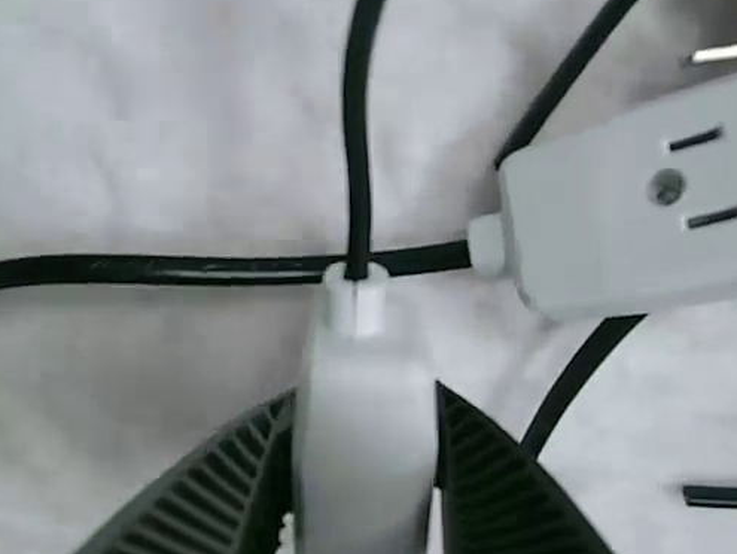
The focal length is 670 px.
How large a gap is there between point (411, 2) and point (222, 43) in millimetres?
35

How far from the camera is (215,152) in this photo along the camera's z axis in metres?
0.129

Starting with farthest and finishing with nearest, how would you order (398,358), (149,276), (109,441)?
(109,441)
(149,276)
(398,358)

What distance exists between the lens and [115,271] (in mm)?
129

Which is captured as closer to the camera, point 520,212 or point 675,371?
point 520,212

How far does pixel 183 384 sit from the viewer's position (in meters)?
0.147

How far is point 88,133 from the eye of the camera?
12.7cm

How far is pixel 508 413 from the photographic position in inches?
5.95

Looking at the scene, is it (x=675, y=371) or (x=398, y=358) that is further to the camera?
(x=675, y=371)

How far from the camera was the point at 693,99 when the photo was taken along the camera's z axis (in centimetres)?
10.6

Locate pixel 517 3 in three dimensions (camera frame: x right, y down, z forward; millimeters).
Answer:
(26, -48, 120)

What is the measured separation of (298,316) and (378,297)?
0.123ft

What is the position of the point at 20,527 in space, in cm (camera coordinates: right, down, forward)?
(-8.5, 6.1, 16.1)

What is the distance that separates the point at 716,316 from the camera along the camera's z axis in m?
0.143

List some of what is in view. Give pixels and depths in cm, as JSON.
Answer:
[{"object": "white outlet socket", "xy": [663, 221], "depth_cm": 10.8}]

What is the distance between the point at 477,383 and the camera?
14.8cm

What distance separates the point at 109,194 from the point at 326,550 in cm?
7.9

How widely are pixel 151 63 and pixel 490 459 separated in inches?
3.60
